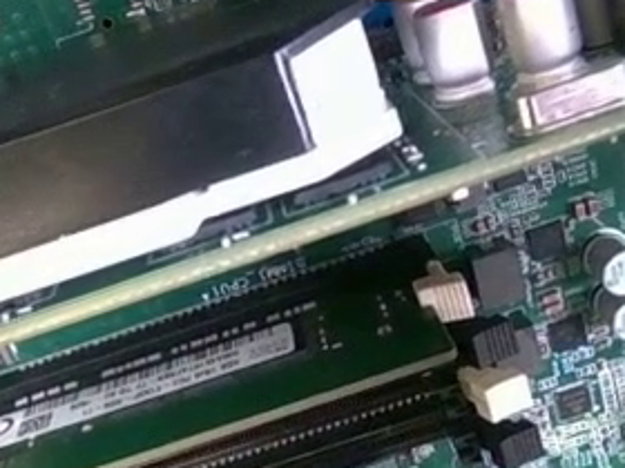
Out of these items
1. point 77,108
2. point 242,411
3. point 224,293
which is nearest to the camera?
point 77,108

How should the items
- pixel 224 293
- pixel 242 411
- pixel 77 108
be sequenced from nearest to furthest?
pixel 77 108 → pixel 242 411 → pixel 224 293

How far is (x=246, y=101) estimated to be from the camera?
0.06 metres

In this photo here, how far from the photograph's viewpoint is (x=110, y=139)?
64 mm

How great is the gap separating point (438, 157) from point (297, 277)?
79 millimetres

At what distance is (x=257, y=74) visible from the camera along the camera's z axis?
64mm

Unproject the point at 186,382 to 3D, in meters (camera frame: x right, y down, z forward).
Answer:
(-0.019, 0.022, 0.129)

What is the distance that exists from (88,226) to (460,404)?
0.334ft

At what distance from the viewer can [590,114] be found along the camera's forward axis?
0.218ft

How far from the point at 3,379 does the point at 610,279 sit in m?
0.10

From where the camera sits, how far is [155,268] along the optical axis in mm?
67

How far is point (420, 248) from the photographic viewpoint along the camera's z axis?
0.14 meters

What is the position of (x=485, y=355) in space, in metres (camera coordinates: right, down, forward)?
(0.026, 0.018, 0.134)

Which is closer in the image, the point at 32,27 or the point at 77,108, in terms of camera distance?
the point at 77,108

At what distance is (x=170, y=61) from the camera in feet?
0.22

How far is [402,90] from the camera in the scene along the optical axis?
91 millimetres

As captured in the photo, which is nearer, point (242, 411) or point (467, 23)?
point (467, 23)

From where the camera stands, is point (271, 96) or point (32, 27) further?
point (32, 27)

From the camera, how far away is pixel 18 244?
0.07m

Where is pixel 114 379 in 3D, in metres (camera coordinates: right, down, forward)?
(-0.031, 0.023, 0.136)

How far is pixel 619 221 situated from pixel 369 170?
9.3cm

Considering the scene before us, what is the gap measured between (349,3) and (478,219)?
0.08m
